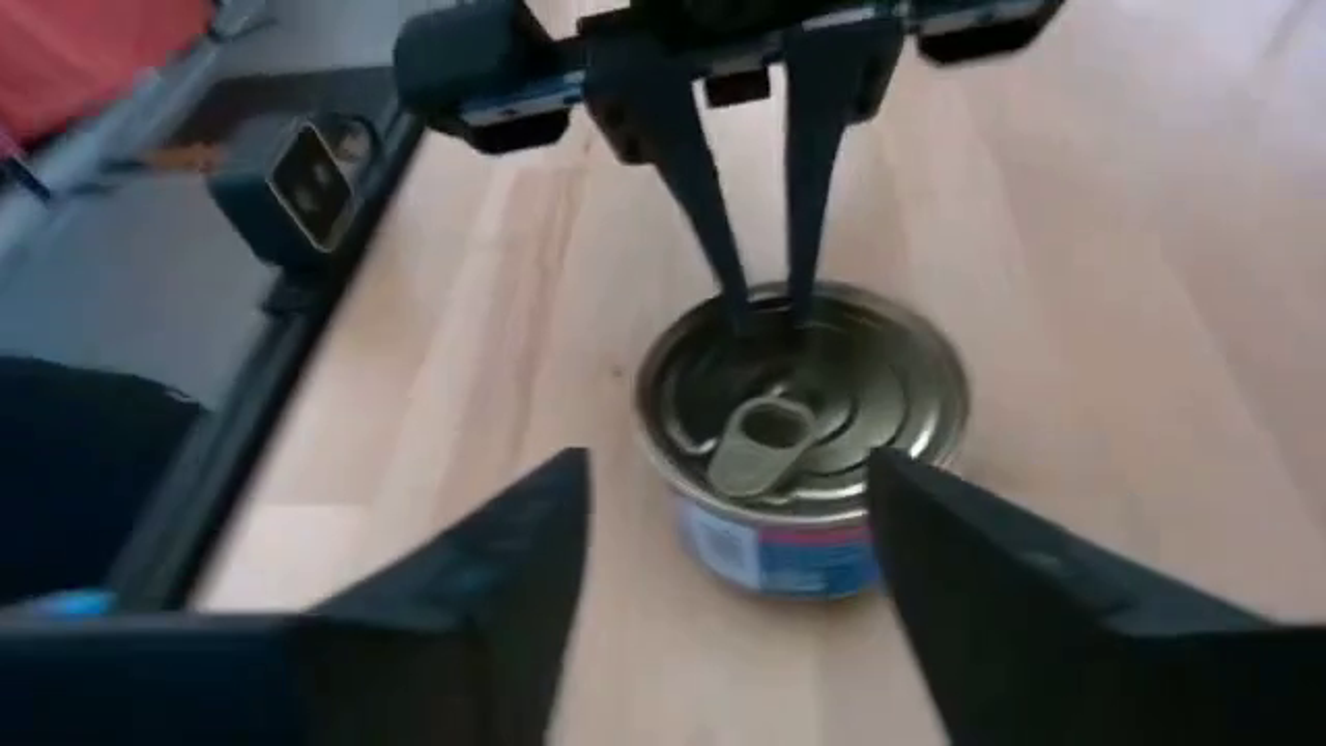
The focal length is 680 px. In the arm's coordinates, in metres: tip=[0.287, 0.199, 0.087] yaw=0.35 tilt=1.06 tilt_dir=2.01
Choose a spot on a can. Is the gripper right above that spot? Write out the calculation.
Can: pixel (771, 400)
Going straight down, the gripper lands at: (759, 673)
Gap right in the image ≈ 0.011 m
Gap up in the image ≈ 0.062 m
Image right, in the arm's axes = (cos(yaw), sin(yaw)) = (cos(0.35), sin(0.35)) = (0.939, 0.343)
Image up, in the arm's axes = (-sin(yaw), cos(yaw)) = (-0.343, 0.939)
Move = gap right × image right + gap up × image up = 0.011 × (0.939, 0.343) + 0.062 × (-0.343, 0.939) = (-0.011, 0.062) m
New position = tip + move = (0.287, 0.199) + (-0.011, 0.062) = (0.276, 0.261) m
Distance to move = √((-0.011)² + 0.062²) = 0.063 m
Lined up (within 0.02 m)? 0.063 ≥ 0.02, so no
